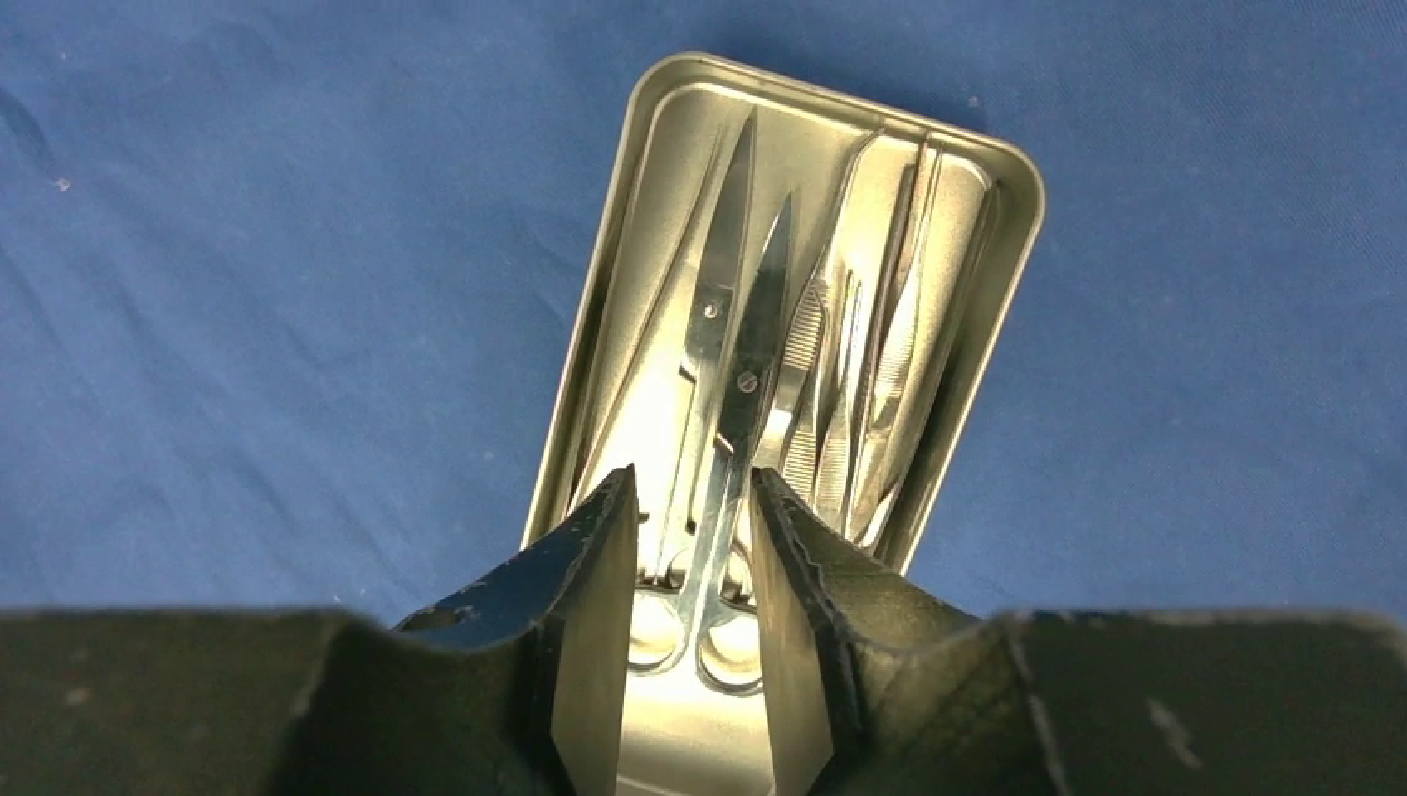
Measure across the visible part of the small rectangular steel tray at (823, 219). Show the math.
Real span ≈ 9.8 cm
Edges: (559, 392), (933, 503)
Span in pixels = √((933 − 559)² + (503 − 392)²) = 390 px
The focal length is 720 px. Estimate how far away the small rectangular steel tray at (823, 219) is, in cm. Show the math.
Depth = focal length × real span / span in pixels = 720 × 9.8 / 390 = 18.1 cm
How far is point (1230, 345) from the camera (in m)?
0.171
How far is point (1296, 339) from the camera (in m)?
0.169
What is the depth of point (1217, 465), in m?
0.178
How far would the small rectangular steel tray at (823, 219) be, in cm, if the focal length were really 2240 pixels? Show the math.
Depth = focal length × real span / span in pixels = 2240 × 9.8 / 390 = 56.3 cm
